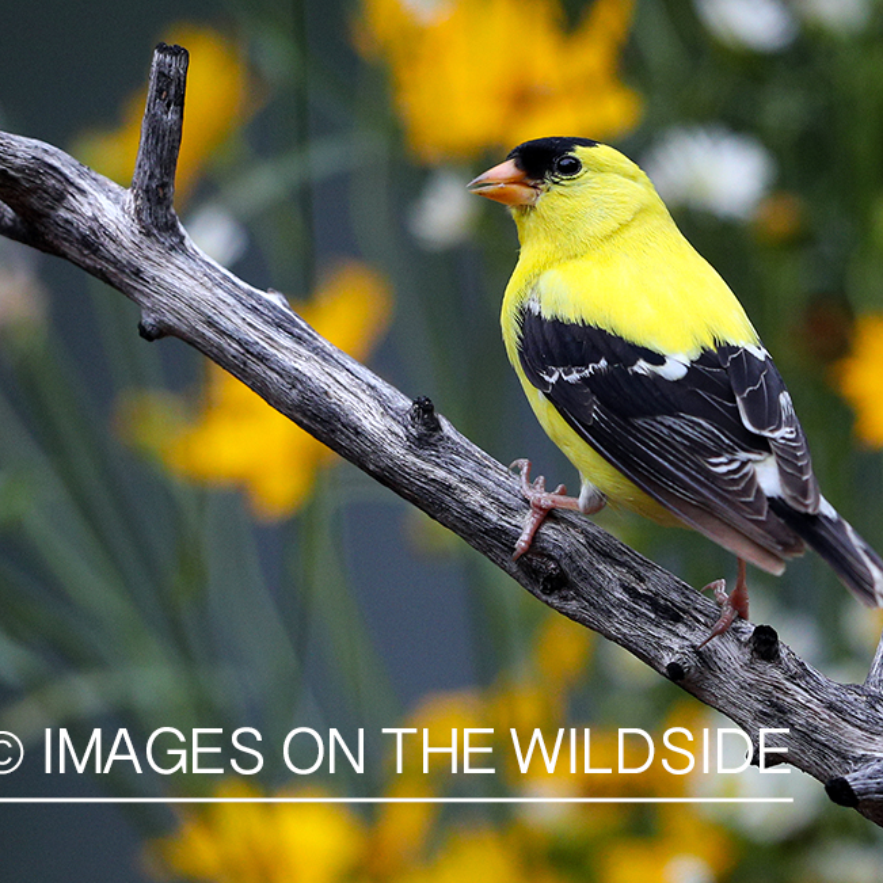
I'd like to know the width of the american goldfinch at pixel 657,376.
5.3 cm
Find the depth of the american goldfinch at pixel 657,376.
40.8 cm
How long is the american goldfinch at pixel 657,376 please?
11.2 cm
